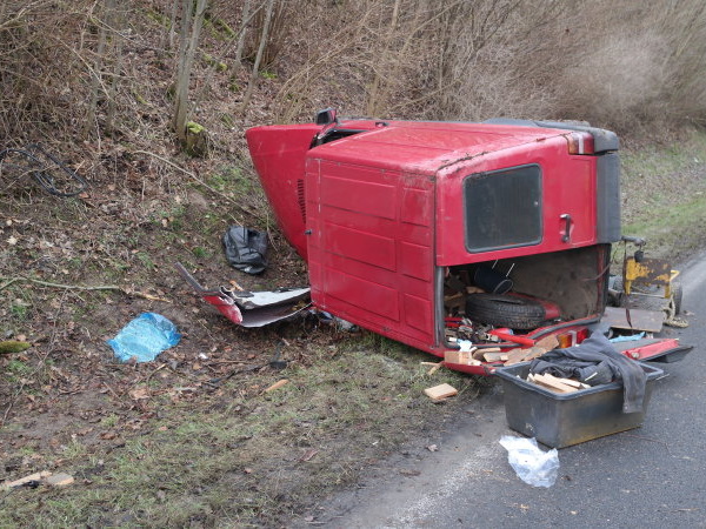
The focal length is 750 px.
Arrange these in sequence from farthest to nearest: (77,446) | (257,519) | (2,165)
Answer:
(2,165), (77,446), (257,519)

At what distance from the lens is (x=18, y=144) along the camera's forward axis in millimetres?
8423

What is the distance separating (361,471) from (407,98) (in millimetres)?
11156

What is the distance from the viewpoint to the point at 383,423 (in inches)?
219

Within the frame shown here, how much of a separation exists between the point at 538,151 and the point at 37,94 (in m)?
5.72

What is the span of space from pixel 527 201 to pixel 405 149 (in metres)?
1.16

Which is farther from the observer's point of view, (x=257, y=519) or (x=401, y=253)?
(x=401, y=253)

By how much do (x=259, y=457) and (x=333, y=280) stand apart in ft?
8.59

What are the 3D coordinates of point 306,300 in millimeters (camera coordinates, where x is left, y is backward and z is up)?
(495, -8008, -382)

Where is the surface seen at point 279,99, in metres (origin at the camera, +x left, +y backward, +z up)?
(1.18, -12.03, 2.64)

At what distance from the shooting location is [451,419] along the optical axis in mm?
5765

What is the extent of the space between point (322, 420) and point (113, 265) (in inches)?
134

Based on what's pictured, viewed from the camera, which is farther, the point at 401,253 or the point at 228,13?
the point at 228,13

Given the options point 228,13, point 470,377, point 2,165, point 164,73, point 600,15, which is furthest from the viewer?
point 600,15

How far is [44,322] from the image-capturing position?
6.78 meters

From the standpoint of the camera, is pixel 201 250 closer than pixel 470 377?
No

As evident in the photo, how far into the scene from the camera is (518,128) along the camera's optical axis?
6873 millimetres

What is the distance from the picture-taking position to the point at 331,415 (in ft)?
18.6

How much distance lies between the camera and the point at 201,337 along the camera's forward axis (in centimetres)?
754

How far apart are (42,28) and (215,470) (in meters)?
5.30

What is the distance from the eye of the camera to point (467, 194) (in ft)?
20.0

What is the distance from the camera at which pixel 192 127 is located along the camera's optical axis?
1034 centimetres

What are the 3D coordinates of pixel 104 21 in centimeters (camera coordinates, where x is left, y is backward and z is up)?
(284, -853, 277)
